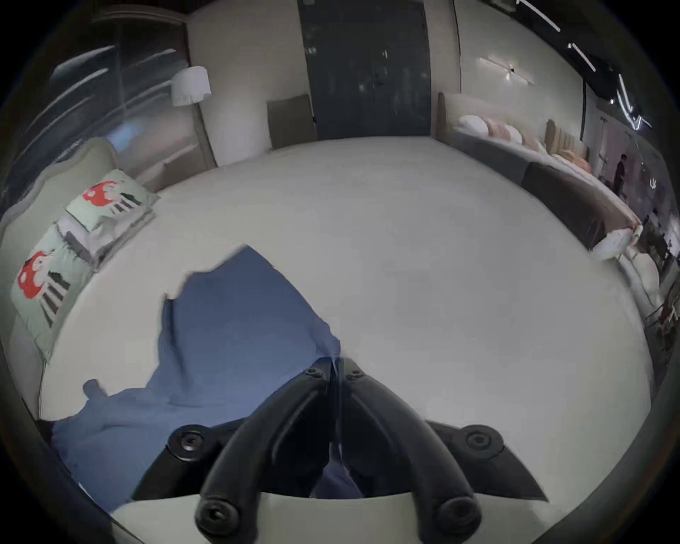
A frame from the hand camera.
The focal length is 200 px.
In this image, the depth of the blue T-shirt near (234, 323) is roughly seventeen centimetres.
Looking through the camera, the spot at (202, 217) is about thirty-nine centimetres away.
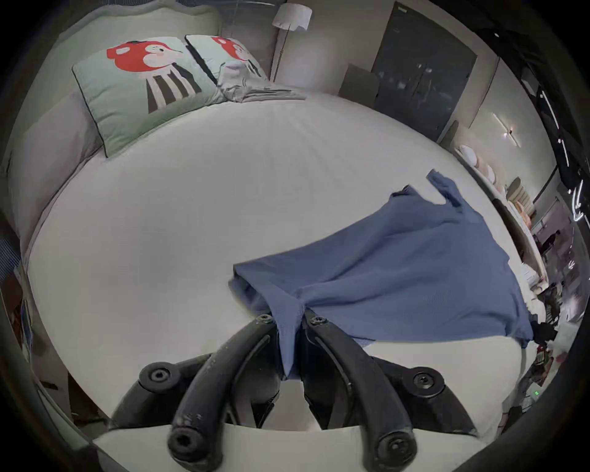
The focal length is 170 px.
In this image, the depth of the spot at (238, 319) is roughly twelve centimetres.
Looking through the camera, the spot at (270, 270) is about fifteen centimetres away.
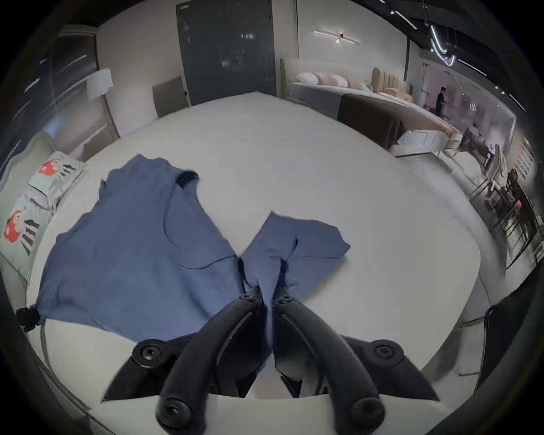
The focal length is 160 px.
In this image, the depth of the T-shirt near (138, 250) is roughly sixteen centimetres.
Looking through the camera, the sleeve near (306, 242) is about sixteen centimetres away.
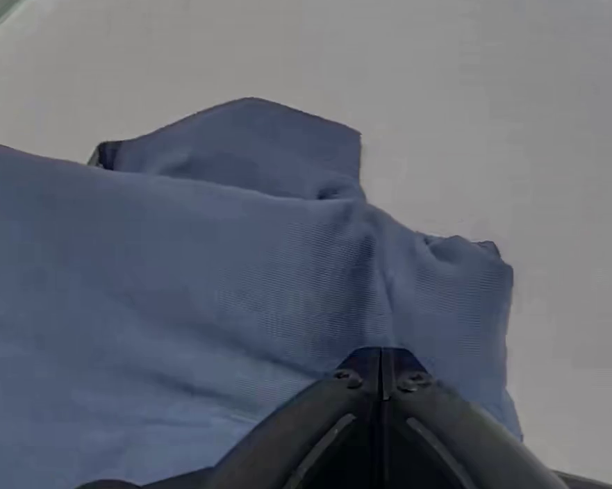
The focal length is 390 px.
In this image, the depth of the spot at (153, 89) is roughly twenty-three centimetres.
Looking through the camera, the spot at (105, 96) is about twenty-four centimetres away.
